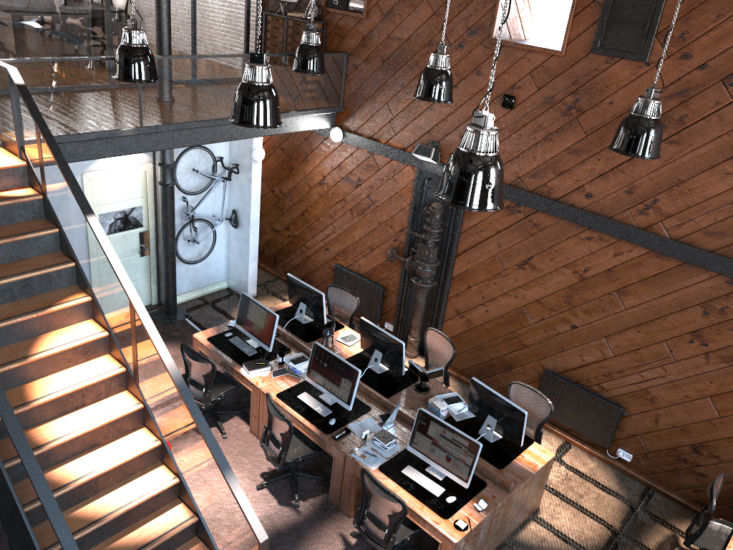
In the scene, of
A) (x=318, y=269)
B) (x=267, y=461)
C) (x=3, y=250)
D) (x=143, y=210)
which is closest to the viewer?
(x=3, y=250)

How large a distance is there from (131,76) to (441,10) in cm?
374

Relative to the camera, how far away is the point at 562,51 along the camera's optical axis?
6.79m

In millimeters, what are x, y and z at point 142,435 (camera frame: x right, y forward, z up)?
(-1874, 5302, -1342)

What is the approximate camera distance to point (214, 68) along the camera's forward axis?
7341 mm

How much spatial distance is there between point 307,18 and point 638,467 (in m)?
7.19

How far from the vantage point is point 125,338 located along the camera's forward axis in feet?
17.2

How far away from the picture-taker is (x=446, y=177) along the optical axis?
4.00m

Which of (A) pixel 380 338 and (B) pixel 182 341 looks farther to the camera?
(B) pixel 182 341

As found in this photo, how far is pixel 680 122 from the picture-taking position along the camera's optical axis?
623cm

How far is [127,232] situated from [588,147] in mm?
6242

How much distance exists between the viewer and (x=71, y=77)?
20.3ft

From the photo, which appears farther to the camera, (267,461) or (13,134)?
(267,461)

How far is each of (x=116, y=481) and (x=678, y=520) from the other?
5.84m

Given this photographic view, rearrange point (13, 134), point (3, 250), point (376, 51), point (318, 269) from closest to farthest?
point (3, 250), point (13, 134), point (376, 51), point (318, 269)

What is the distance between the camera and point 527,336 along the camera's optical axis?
8.04 m

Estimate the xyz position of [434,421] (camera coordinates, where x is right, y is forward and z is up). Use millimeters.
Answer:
(651, 6041, -1393)

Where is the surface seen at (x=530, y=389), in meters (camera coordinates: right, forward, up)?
(1.83, 7.10, -1.28)

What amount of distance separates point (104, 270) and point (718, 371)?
19.9 ft

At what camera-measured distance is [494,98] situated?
7.50 m

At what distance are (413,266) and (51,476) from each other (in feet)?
17.4

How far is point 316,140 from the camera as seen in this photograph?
9671mm

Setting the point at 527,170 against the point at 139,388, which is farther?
the point at 527,170
